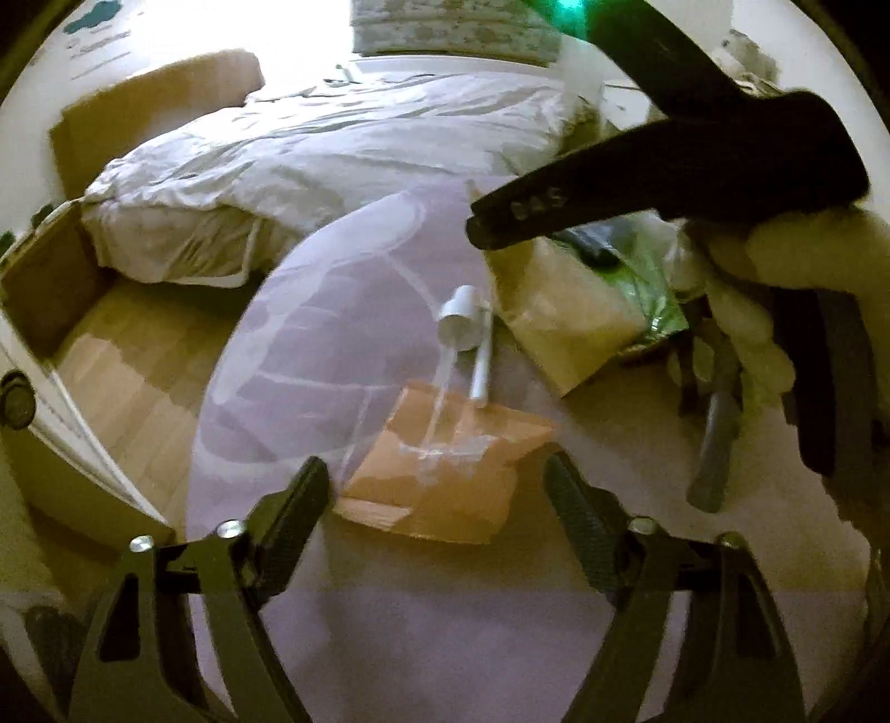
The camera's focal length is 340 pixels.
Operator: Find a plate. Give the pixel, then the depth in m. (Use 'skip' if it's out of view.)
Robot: skip
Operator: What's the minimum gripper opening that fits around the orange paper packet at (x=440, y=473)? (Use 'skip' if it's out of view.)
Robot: About 0.06 m, judging by the image.
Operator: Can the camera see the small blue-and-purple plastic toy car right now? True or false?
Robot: false
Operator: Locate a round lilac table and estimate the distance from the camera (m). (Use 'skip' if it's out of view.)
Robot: (x=312, y=345), 0.17 m
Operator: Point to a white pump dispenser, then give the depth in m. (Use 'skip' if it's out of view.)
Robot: (x=465, y=328), 0.16 m
